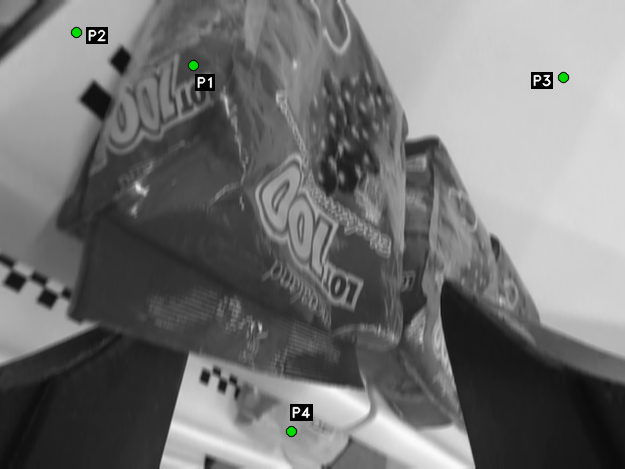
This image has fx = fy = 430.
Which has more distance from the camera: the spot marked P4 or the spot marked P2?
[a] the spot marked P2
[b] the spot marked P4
[b]
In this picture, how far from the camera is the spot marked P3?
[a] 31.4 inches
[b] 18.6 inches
[b]
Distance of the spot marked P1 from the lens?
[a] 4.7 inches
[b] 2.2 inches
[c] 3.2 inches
[a]
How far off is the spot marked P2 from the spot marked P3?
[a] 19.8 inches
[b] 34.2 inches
[a]
